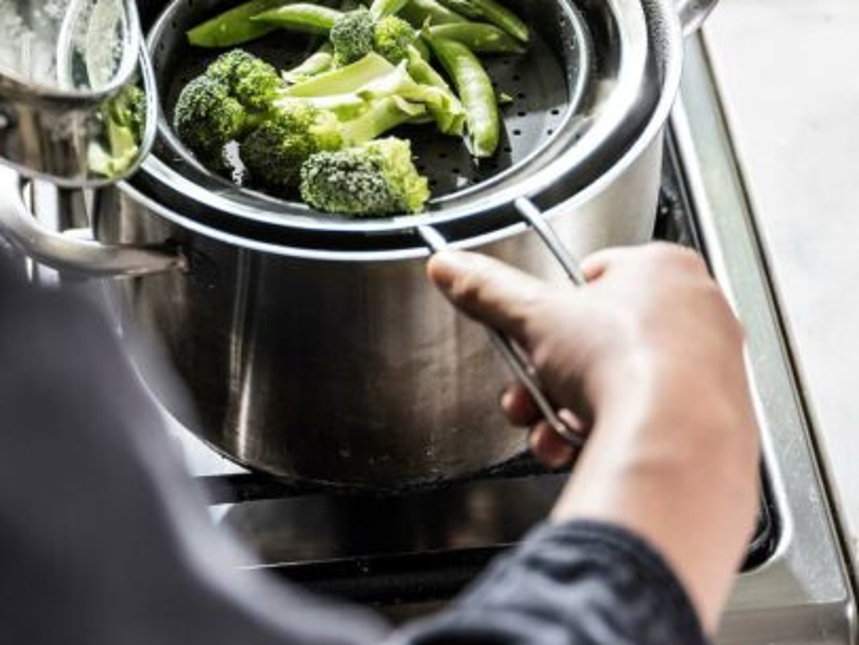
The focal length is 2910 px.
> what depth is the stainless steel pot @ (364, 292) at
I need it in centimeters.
Approximately 106.3 centimeters.
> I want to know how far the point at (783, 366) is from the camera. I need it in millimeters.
Approximately 1181 millimeters.
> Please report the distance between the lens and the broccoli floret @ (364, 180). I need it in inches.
Approximately 42.9 inches.
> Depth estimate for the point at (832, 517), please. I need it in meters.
Approximately 1.123 meters.
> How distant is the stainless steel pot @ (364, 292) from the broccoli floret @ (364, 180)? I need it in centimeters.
Approximately 4.9 centimeters.
